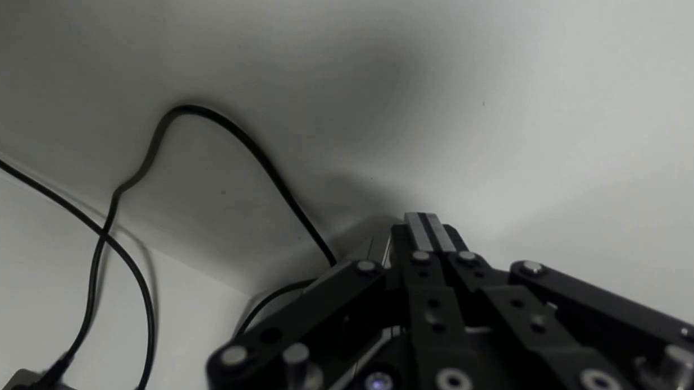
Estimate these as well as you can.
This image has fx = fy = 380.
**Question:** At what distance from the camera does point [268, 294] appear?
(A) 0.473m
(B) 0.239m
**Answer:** (A)

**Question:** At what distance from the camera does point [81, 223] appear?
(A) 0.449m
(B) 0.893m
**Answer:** (A)

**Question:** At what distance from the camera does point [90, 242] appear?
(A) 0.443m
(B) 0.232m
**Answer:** (A)

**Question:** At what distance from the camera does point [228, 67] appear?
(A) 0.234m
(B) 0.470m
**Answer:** (A)

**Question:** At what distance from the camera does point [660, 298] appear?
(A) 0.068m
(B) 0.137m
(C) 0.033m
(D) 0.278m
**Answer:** (D)

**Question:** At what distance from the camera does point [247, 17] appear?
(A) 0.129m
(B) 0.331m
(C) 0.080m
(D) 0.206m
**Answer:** (D)

